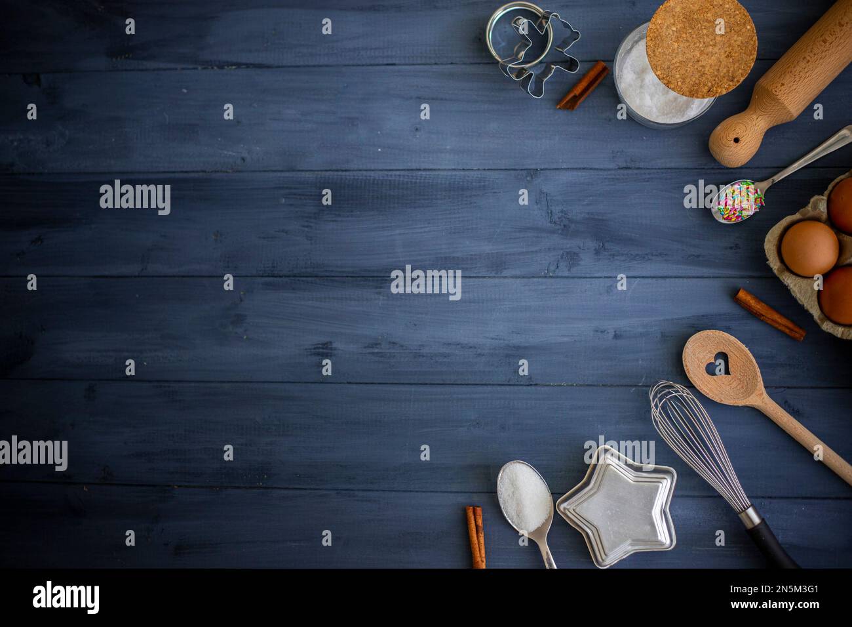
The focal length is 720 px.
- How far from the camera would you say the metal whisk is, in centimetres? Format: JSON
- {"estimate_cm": 62.3}
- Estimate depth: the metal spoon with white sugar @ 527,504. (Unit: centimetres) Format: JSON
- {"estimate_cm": 62.0}
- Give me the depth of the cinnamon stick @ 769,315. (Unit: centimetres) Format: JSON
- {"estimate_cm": 61.6}
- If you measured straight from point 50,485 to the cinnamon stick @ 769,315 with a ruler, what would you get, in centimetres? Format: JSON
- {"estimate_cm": 65.3}
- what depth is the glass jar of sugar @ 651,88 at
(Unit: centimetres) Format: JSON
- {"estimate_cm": 61.1}
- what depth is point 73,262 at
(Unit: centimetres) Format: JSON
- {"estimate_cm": 66.1}
